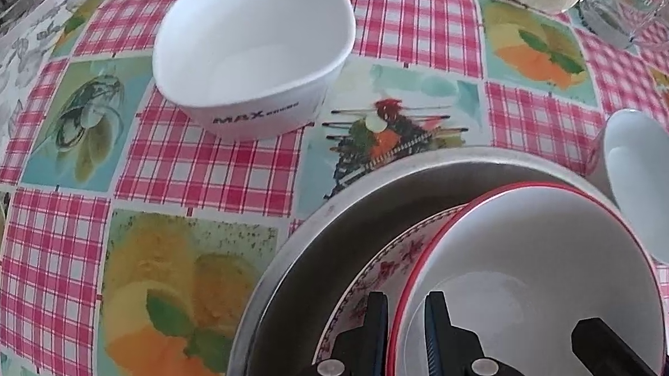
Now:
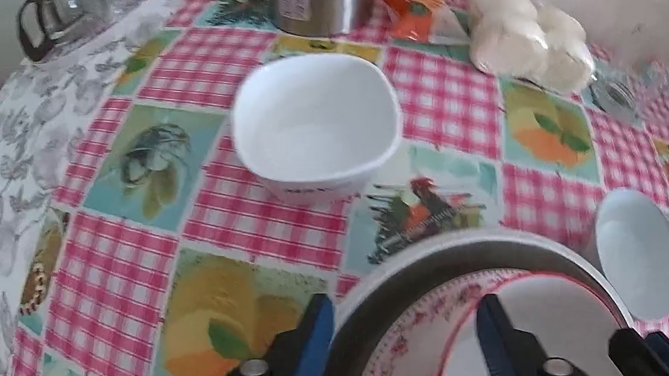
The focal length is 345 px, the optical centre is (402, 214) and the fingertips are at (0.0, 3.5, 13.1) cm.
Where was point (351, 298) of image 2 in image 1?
[294, 244]
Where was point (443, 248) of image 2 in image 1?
[412, 175]
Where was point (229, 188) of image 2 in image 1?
[163, 133]
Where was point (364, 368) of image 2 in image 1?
[315, 342]
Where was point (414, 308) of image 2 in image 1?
[379, 257]
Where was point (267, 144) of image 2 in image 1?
[196, 73]
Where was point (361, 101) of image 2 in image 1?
[307, 11]
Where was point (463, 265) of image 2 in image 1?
[443, 198]
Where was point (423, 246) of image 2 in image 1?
[386, 173]
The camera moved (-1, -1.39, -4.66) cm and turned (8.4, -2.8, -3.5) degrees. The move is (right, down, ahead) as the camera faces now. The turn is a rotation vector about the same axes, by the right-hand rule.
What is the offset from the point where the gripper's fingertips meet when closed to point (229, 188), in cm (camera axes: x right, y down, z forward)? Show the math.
Match in image 1: (163, 133)
Lens distortion: too large to triangulate
Depth ≈ 23.9 cm
Right of the camera ≈ -13.2 cm
Down from the camera ≈ -2.0 cm
Offset = (right, down, depth) − fingertips = (-13.2, -2.0, 23.9) − (0.0, 3.5, 13.1) = (-13.2, -5.5, 10.8) cm
Is that point where the fingertips would close? no
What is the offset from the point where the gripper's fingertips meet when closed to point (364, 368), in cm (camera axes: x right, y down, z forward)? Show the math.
Match in image 1: (315, 342)
Lens distortion: small
With the camera's turn undone = (315, 342) rotated by (-8.4, 2.8, 3.5) degrees = (318, 396)
Parallax in x = 318 − 364 = -46 px
Pixels from centre = 318 − 402 = -84 px
Depth = (focal length × move right − pixels from centre × move ahead) ÷ parallax = (345 × (-1) − (-84) × (-4.66)) ÷ (-46) = (-345 − 391.44) ÷ (-46) = -736.44 ÷ (-46) = 16.0 cm
Right of the camera ≈ -1.9 cm
Down from the camera ≈ 7.7 cm
Offset = (right, down, depth) − fingertips = (-1.9, 7.7, 16.0) − (0.0, 3.5, 13.1) = (-1.9, 4.2, 2.9) cm
Is that point where the fingertips would close? no
